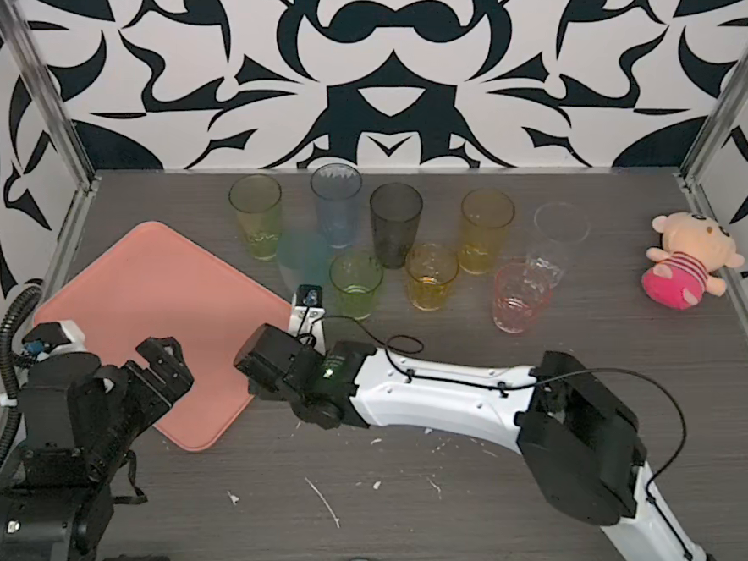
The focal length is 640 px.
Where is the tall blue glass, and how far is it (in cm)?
(336, 186), 106.6 cm
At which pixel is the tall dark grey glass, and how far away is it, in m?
(396, 208), 1.022 m
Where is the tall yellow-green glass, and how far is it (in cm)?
(255, 198), 101.5 cm
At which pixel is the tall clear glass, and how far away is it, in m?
(559, 226), 0.983 m
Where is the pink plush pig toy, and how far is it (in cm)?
(693, 254), 104.0 cm
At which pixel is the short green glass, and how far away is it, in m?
(353, 276), 1.051 m
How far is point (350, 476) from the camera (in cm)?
87.6
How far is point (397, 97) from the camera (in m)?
1.156
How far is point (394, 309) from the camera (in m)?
1.050
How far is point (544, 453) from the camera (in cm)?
49.9
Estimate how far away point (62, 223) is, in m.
1.229
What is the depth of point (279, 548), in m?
0.816
